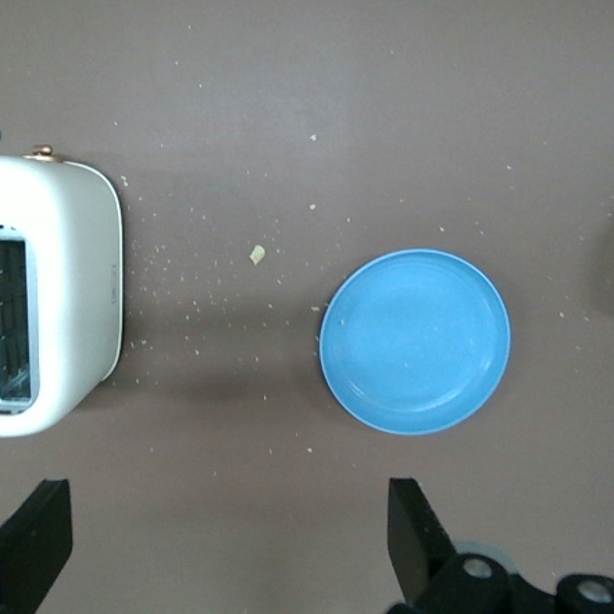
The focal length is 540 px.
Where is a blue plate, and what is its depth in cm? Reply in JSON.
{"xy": [417, 329], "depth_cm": 57.0}
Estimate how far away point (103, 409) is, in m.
0.589
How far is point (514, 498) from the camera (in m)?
0.607
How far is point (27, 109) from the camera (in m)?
0.539
